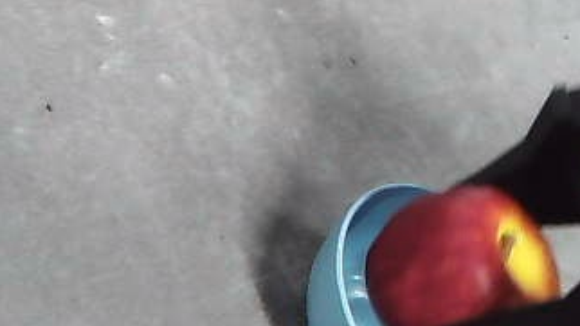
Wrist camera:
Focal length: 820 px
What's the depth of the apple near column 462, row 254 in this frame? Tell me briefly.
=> Along the camera's viewing axis, the apple near column 462, row 254 is 330 mm out.
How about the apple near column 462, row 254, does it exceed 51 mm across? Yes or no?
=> yes
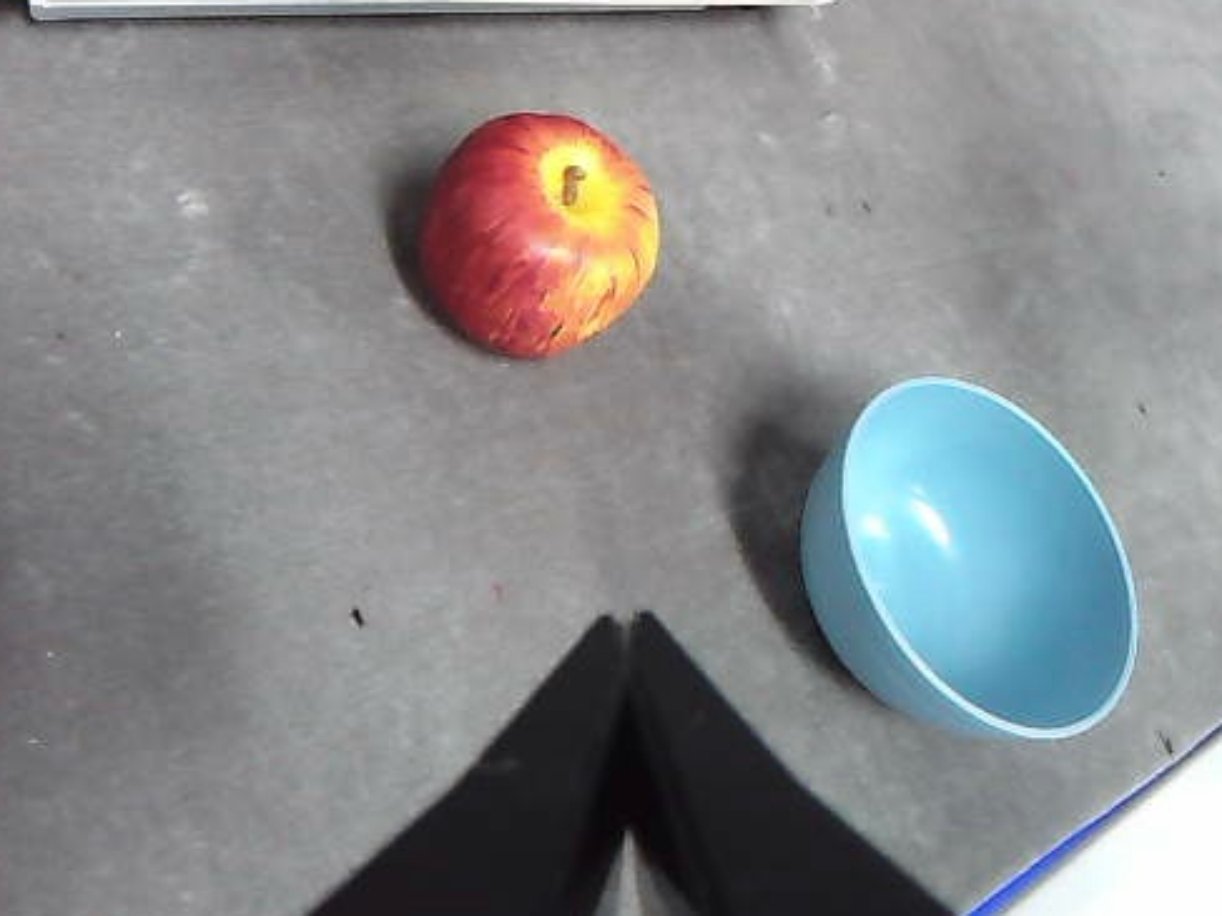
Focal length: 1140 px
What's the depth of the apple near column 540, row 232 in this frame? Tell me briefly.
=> Along the camera's viewing axis, the apple near column 540, row 232 is 337 mm out.
